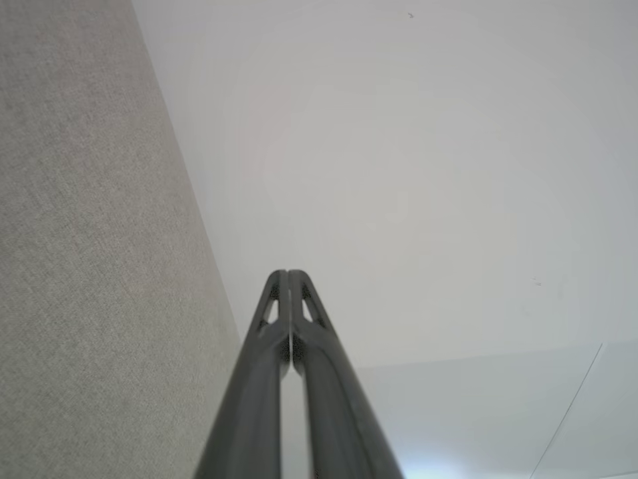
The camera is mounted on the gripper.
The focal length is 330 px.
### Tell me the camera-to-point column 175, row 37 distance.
45.9 cm.

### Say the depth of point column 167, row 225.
30.3 cm.

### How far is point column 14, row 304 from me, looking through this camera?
14.4 cm.

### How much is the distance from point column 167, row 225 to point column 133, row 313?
9.8 cm.

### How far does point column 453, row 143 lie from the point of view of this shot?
53.6 cm.

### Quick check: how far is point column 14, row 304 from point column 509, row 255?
70.8 cm.

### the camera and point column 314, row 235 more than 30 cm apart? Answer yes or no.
Yes.

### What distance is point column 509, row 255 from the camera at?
64.5 cm.

